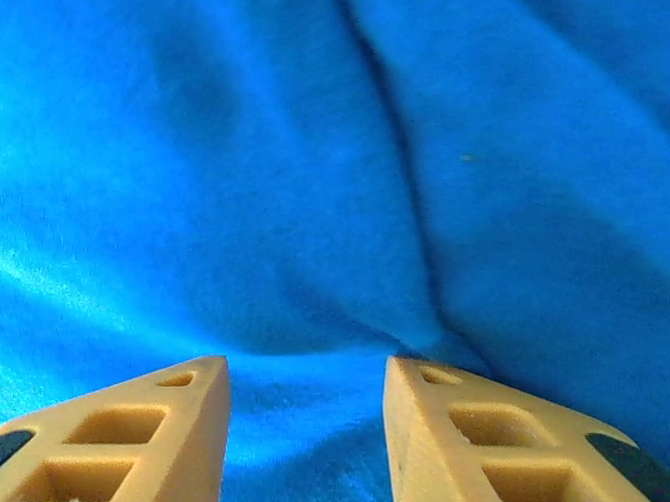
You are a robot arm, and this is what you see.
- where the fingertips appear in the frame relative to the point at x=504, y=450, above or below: above
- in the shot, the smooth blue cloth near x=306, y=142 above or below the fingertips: above
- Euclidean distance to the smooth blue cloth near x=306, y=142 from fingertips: 0.05 meters
